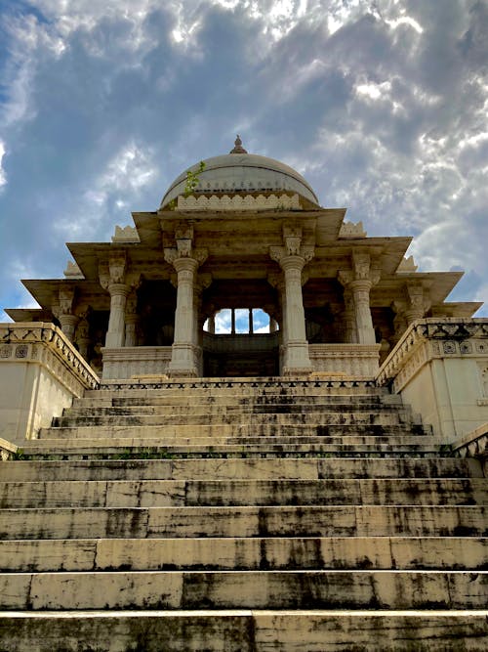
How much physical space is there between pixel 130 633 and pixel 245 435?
3.37 m

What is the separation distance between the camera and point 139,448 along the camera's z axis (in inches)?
219

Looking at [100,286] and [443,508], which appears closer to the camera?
[443,508]

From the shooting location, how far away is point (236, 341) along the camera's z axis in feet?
70.2

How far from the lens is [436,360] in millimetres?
6246

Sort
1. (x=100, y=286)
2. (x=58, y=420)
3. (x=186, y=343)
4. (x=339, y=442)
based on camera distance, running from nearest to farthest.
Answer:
(x=339, y=442) < (x=58, y=420) < (x=186, y=343) < (x=100, y=286)

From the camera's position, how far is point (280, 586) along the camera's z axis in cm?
344

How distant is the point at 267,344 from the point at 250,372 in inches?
62.8

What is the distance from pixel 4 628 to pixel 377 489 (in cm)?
318

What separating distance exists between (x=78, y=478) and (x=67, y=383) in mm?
2848

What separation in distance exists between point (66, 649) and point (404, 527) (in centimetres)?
272

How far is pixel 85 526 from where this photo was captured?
415 centimetres

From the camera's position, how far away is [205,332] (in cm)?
2122

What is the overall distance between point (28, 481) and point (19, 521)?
0.85 metres

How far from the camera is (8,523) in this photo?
421 cm

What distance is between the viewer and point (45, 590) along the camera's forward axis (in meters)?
3.47

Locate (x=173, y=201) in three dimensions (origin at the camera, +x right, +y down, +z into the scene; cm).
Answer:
(-230, -403, 1574)

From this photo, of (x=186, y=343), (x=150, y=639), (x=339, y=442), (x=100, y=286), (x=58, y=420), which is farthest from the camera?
(x=100, y=286)

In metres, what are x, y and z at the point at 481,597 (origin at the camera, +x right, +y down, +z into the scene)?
(1.68, 1.92, 3.43)

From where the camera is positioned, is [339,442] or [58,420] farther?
[58,420]

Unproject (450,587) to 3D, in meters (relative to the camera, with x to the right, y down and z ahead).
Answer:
(1.47, 1.86, 3.45)

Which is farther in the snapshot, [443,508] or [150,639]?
[443,508]

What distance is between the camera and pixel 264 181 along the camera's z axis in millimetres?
20719
